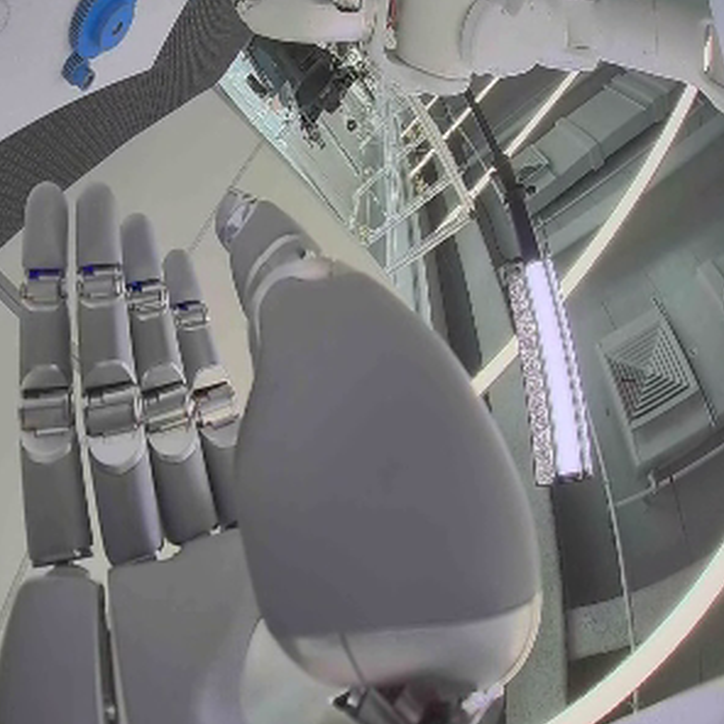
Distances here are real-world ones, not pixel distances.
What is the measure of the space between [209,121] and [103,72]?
1.10 meters

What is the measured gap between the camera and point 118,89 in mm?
250

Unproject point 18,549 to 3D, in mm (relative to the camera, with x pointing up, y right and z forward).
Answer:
(-515, -1016, 590)

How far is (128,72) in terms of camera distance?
0.24 meters

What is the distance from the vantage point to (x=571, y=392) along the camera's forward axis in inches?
23.78

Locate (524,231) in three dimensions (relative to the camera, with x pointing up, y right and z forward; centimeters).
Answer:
(22.8, 38.3, 70.8)

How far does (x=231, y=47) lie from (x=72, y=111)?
454 mm

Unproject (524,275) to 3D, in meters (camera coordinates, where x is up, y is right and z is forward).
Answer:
(0.144, 0.365, 0.694)

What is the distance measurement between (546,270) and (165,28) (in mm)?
754

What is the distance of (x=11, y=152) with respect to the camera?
0.14m

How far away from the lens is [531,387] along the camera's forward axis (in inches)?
25.50

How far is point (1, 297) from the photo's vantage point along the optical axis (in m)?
0.44

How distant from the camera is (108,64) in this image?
196 mm

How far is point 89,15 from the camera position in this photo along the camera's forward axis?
11.6cm

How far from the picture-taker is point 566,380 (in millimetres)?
614

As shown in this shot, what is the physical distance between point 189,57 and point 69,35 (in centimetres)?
32.3
